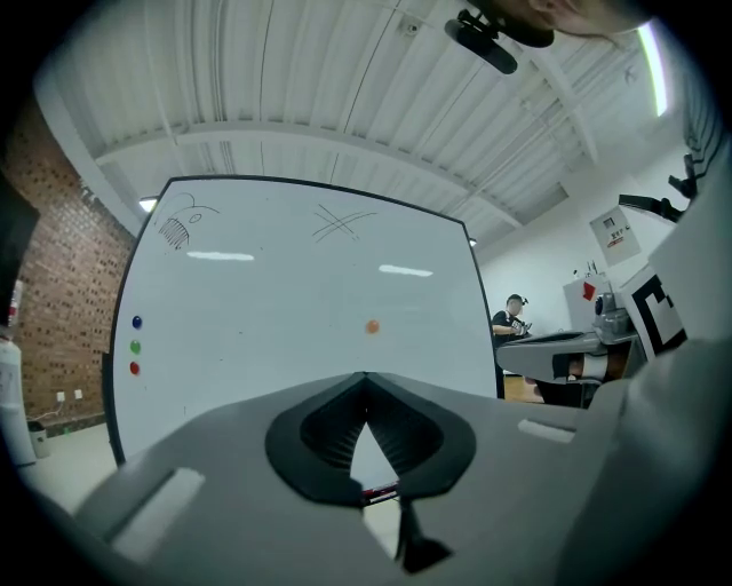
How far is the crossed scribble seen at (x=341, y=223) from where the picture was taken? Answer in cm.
Roughly 48.4 cm

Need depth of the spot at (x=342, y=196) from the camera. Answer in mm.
Roughly 519 mm

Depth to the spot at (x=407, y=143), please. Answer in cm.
Roughly 139.6 cm

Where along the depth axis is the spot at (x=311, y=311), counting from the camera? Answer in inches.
Roughly 15.0 in

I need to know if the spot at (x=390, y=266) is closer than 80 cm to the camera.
Yes

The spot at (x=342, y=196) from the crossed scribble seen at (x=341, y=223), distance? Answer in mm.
Roughly 118 mm

